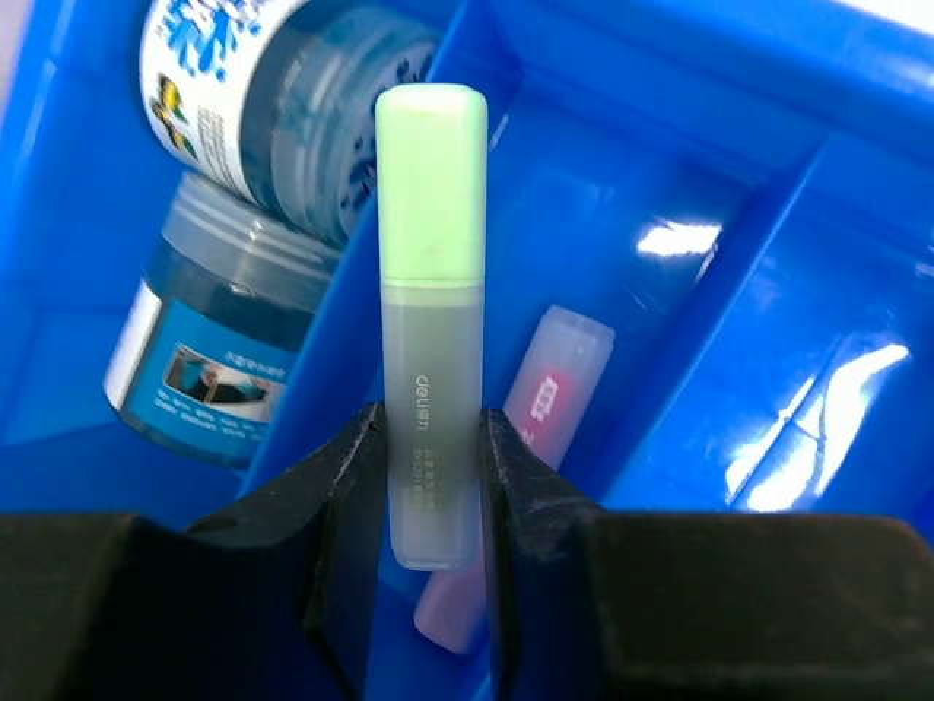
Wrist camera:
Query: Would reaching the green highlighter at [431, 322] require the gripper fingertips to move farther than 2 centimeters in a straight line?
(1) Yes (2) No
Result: 1
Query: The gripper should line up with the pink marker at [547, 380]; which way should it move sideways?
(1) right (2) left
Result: 1
